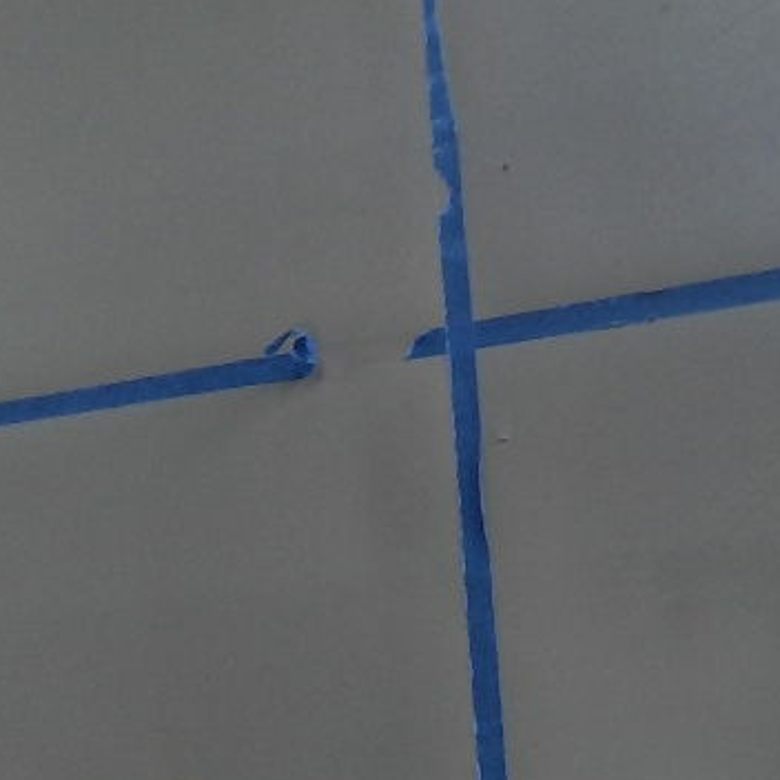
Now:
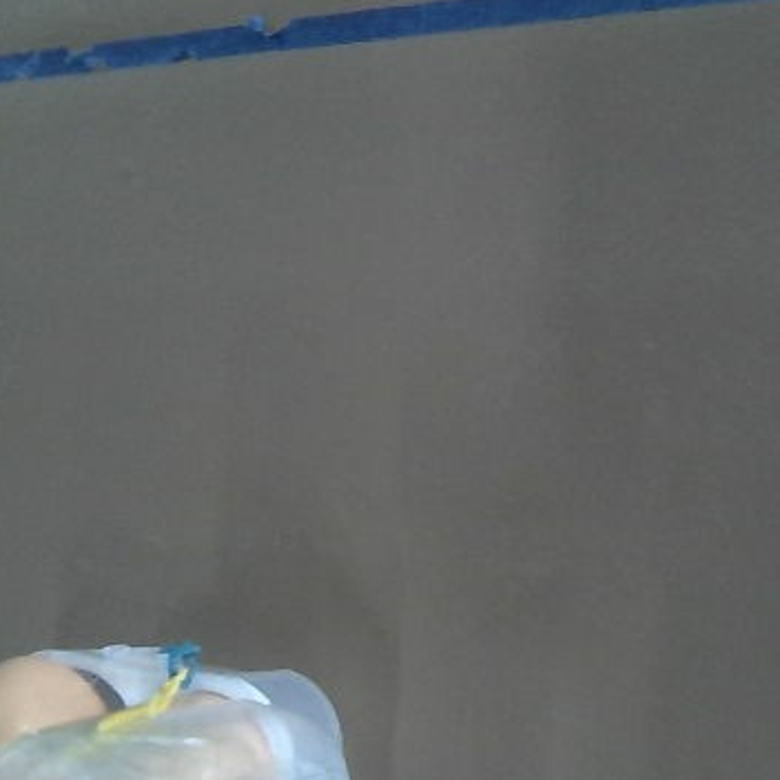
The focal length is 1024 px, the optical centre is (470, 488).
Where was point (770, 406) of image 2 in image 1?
[217, 685]
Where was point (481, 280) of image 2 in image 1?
[27, 610]
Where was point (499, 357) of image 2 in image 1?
[44, 667]
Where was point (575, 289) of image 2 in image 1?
[88, 612]
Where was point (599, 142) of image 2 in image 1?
[92, 504]
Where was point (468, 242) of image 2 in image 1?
[16, 583]
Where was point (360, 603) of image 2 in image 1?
out of view
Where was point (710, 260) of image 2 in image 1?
[169, 583]
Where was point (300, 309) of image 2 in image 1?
out of view
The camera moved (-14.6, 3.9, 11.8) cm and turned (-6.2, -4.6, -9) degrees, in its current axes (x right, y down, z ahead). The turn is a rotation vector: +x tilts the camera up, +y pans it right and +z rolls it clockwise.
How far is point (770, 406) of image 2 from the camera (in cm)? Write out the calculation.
In image 1: (217, 685)
Lens distortion: small
Without the rotation = (217, 685) rotated by (6.2, 4.6, 9) degrees = (287, 536)
Parallax in x = 287 - 770 = -483 px
Pixels from centre = 287 - 470 = -183 px
Depth = (focal length × move right - pixels from centre × move ahead) / parallax = (1024 × (-14.6) - (-183) × 11.8) / (-483) = (-14950.4 - (-2159.4)) / (-483) = -12791 / (-483) = 26.5 cm
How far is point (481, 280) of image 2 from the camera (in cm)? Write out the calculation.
In image 1: (27, 610)
Lens distortion: small
Without the rotation = (27, 610) rotated by (6.2, 4.6, 9) degrees = (118, 435)
Parallax in x = 118 - 481 = -363 px
Pixels from centre = 118 - 470 = -352 px
Depth = (focal length × move right - pixels from centre × move ahead) / parallax = (1024 × (-14.6) - (-352) × 11.8) / (-363) = (-14950.4 - (-4153.6)) / (-363) = -10796.8 / (-363) = 29.7 cm
